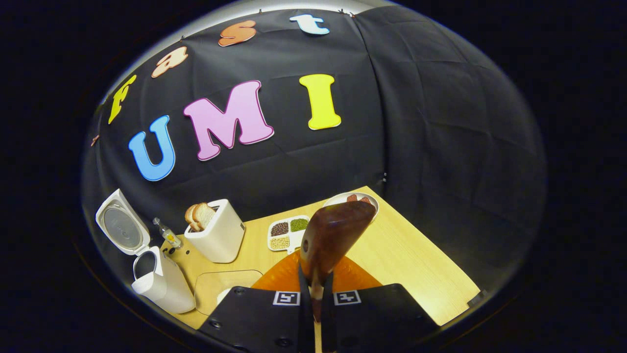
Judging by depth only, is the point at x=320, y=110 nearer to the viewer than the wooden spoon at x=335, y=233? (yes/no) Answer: No.
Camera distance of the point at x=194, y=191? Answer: 57.5 cm.
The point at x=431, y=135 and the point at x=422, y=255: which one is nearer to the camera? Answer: The point at x=422, y=255.
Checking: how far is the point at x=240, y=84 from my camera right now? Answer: 48.4 cm.
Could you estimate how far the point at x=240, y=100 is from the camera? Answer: 51.3 cm.
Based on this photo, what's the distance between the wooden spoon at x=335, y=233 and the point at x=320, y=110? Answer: 66.9 cm.
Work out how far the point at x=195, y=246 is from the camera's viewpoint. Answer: 34.6 cm.
